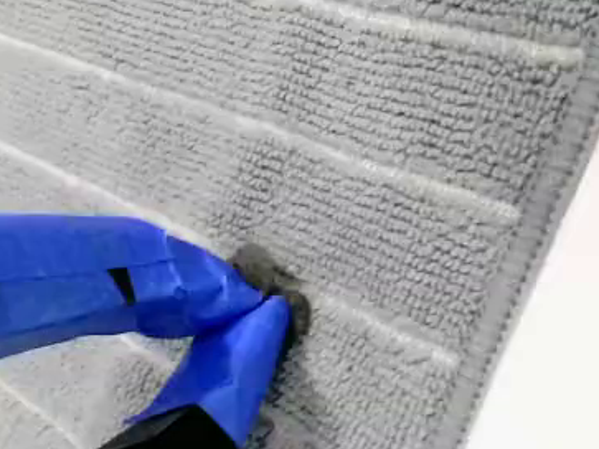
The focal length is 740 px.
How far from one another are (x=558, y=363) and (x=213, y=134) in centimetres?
7.5

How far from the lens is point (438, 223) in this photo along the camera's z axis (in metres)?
0.115

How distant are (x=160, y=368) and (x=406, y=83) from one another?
0.075m

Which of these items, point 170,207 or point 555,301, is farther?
point 170,207

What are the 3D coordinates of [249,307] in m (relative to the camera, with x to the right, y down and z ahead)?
(-0.008, 0.014, 0.127)

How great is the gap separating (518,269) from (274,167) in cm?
4.8

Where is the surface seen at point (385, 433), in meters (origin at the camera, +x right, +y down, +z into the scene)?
(0.014, 0.035, 0.123)

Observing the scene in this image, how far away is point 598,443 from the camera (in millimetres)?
104

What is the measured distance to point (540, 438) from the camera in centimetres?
10.9

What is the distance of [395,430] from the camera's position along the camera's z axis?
0.122 meters

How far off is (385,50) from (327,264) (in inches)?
1.46

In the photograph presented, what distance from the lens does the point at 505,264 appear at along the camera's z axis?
0.108 meters

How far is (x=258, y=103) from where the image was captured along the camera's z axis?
0.450 ft

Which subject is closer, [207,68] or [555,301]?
[555,301]

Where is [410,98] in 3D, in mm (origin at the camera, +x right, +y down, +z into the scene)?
(18, -20, 118)

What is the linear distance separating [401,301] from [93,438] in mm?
80

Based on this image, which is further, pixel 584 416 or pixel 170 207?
pixel 170 207

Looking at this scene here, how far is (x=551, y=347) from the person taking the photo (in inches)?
4.23

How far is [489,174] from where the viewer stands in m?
0.110

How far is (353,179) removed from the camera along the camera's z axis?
0.124 meters

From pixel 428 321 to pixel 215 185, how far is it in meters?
0.051
